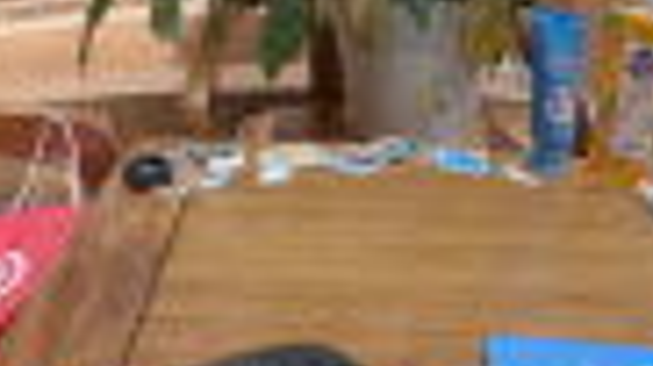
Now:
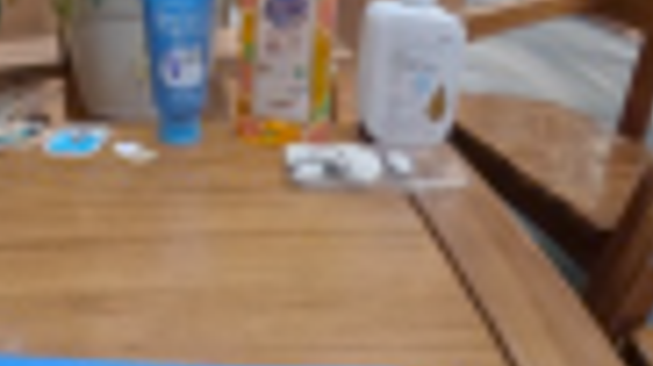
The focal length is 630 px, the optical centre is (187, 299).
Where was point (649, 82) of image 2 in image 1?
out of view
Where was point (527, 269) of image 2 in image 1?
out of view
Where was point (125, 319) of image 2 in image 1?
[612, 315]
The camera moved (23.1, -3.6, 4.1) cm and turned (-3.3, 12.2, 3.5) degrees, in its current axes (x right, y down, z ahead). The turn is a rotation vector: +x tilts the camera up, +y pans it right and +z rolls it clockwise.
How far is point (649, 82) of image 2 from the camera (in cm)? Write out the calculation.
Same point in image 1: out of view, so can't triangulate
Depth by eye ≈ 103.2 cm
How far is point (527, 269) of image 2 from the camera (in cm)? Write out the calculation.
Same point in image 1: out of view, so can't triangulate
Depth by eye ≈ 38.1 cm
